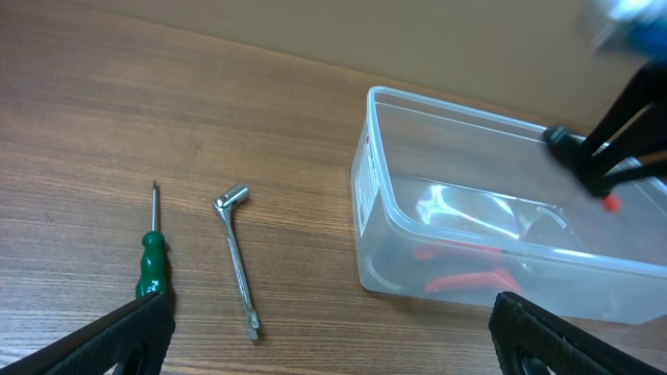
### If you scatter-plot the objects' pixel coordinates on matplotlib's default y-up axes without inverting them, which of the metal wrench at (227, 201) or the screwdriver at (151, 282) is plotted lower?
The metal wrench

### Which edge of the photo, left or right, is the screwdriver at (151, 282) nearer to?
Left

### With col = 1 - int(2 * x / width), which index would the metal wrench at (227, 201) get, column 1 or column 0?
Column 1

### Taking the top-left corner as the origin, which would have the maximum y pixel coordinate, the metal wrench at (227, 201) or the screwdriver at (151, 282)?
The screwdriver

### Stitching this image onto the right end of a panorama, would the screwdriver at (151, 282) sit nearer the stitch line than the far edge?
Yes

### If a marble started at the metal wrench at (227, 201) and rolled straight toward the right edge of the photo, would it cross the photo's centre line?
Yes

